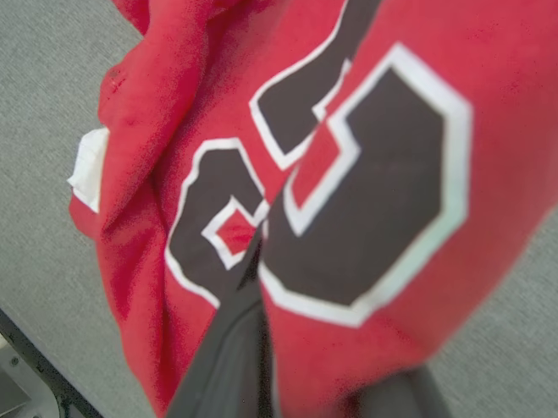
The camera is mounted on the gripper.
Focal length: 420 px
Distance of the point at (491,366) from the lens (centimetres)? 19.9 cm
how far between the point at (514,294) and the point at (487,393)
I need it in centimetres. 5.0 cm
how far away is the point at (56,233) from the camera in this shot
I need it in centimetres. 23.9 cm
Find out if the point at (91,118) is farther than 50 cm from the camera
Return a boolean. false
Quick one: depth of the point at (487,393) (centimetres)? 19.8 cm
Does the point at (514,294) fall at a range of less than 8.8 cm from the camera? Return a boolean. false
